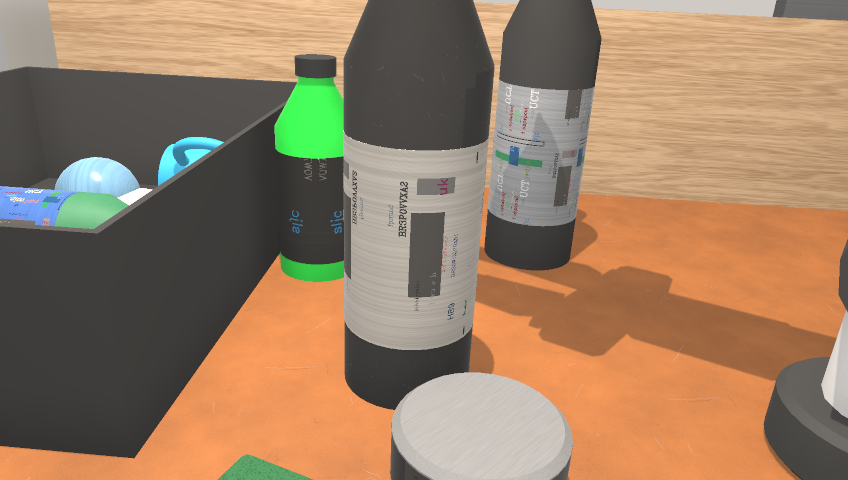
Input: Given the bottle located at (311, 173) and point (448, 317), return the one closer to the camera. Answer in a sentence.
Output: Pretty sure it's point (448, 317).
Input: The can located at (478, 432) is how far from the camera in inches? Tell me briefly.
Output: Roughly 11.6 in.
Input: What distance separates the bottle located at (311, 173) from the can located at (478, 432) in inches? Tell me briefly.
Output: Looks like 9.7 in.
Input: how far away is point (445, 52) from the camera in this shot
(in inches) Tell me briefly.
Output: About 11.5 in from the camera.
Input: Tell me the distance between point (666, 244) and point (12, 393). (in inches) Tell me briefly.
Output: Approximately 20.7 in.
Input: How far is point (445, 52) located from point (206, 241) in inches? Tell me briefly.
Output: Just about 7.5 in.
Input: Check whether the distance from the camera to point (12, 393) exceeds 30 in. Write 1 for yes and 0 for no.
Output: 0
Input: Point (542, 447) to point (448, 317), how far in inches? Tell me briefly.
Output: About 3.4 in, straight-line.
